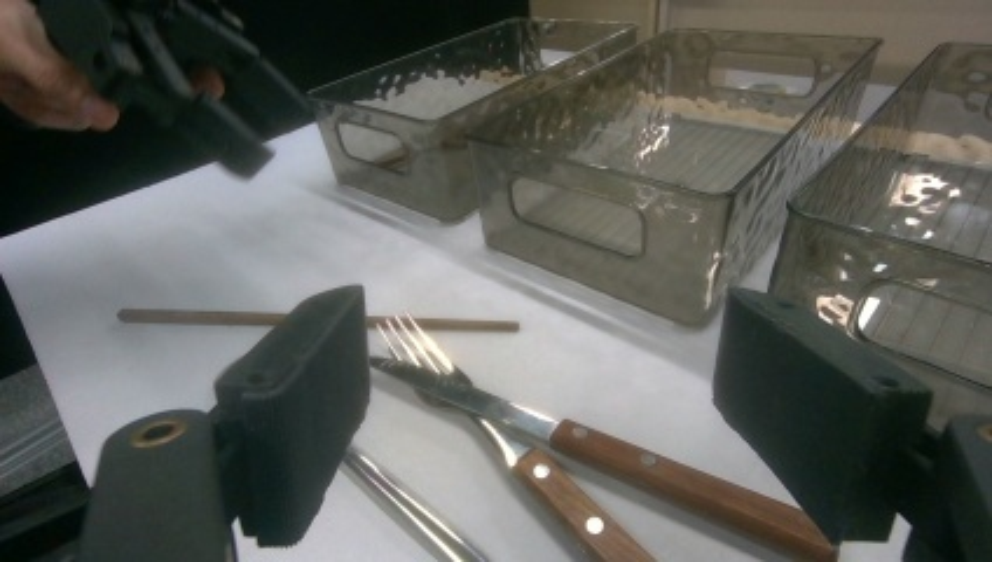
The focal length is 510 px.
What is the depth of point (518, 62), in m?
0.570
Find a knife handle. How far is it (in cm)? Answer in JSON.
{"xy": [773, 521], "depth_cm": 16.5}
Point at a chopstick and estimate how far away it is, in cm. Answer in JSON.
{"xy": [129, 314], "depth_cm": 31.9}
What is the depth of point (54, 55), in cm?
24.7
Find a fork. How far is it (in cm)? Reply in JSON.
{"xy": [597, 532], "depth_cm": 16.9}
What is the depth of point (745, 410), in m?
0.092
